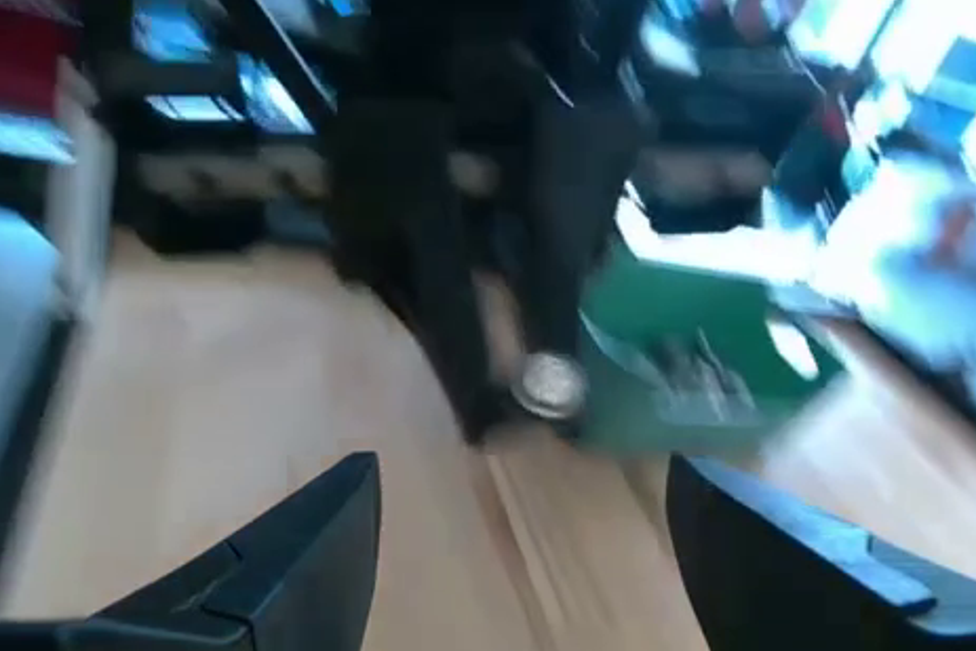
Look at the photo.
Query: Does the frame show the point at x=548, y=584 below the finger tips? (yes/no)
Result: yes
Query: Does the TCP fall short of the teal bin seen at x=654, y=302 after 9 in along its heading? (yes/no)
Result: yes
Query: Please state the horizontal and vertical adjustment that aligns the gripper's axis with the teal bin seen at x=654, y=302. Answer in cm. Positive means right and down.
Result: (+13.3, +8.7)
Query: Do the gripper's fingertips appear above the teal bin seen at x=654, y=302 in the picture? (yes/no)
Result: no
